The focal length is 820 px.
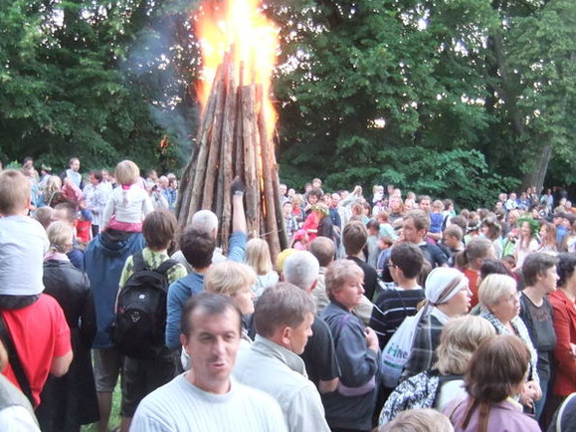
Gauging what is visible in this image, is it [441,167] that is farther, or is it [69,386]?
[441,167]

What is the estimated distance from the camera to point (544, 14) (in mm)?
27715

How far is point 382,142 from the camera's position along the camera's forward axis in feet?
91.1

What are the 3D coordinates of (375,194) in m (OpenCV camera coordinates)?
(2.25, -0.55, 21.09)

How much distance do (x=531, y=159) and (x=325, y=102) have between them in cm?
790

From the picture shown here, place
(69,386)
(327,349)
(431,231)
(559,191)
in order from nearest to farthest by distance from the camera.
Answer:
(327,349) → (69,386) → (431,231) → (559,191)

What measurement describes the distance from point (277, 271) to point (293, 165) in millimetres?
20216

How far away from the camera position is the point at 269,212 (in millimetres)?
9555

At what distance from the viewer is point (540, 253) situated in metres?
6.10

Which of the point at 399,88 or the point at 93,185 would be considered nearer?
the point at 93,185

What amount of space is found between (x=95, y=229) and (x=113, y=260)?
969 cm

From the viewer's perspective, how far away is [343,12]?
1101 inches

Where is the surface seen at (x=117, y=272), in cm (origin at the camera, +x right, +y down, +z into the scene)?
(-153, 51, 737)

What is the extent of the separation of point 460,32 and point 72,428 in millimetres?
24539

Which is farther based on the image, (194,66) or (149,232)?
(194,66)

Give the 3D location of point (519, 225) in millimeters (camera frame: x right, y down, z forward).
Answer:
(3044, 125, 10770)

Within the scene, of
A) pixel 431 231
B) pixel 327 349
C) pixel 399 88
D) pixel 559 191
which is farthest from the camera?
pixel 559 191

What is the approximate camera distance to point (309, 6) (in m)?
26.0

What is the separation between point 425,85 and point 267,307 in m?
24.0

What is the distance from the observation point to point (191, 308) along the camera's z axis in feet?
10.8

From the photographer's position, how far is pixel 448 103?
27.6m

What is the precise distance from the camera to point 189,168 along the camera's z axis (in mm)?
9579

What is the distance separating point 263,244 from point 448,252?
419 cm
